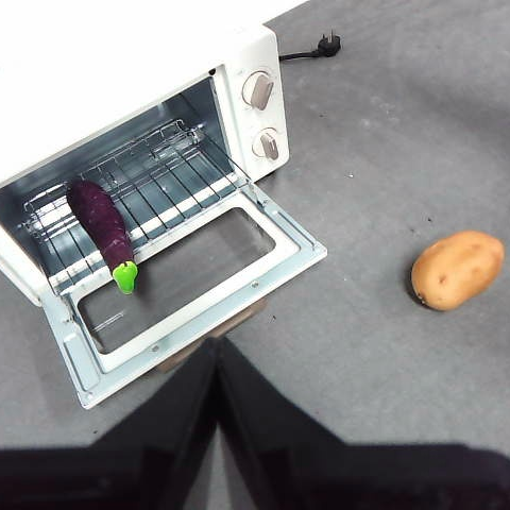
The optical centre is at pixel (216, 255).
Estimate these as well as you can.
### From the gripper's fingertips, what is the position of the purple eggplant, in m? Axes: x right, y down, z forward.
[-0.135, -0.082, 0.403]

### Could you work out the 3D offset from the gripper's fingertips to the potato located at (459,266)? Three numbers please, in m, along the camera axes: x right, y down, z forward.
[0.226, -0.020, 0.330]

